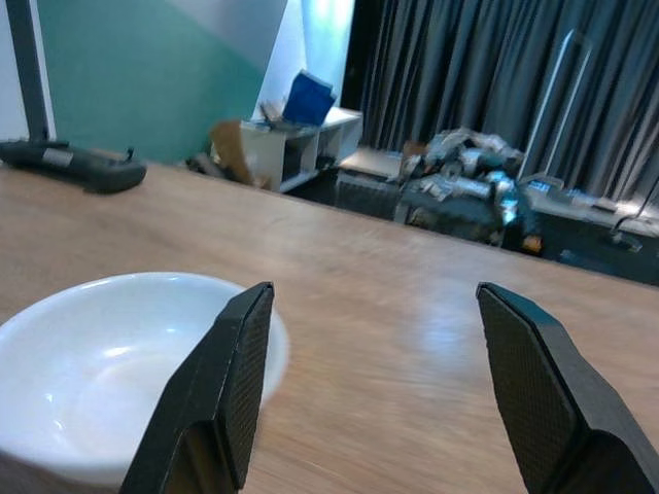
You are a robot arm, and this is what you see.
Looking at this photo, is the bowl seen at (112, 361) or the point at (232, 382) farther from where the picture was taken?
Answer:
the bowl seen at (112, 361)
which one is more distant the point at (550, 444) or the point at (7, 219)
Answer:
the point at (7, 219)
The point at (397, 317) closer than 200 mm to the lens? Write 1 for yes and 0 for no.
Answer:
0
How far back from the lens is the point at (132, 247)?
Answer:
about 440 mm
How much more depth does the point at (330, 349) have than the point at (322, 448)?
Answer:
about 86 mm
